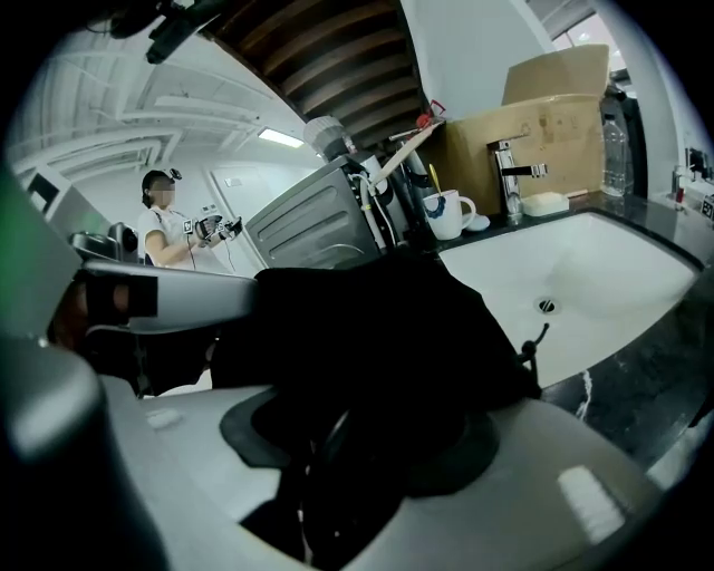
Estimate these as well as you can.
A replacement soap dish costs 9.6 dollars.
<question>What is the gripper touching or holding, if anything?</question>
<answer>It seems to be at a black, fabric-like item in the middle of the view, though the dark area makes it hard to be sure.</answer>
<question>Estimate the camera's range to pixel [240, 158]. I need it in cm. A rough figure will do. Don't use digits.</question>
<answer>one hundred ninety-nine centimetres</answer>
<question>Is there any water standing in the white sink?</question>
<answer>No, the sink looks empty.</answer>
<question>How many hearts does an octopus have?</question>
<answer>An octopus has three hearts.</answer>
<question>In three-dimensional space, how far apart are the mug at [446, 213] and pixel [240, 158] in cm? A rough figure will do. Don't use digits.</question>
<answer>three hundred twenty-two centimetres</answer>
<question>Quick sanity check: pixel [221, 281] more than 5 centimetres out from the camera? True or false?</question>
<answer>true</answer>
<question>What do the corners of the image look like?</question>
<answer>They are dark, as the wide fisheye view fades to black at the edges.</answer>
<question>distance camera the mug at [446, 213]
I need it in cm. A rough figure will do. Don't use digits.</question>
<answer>twenty-nine centimetres</answer>
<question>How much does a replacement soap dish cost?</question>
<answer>9.6 dollars</answer>
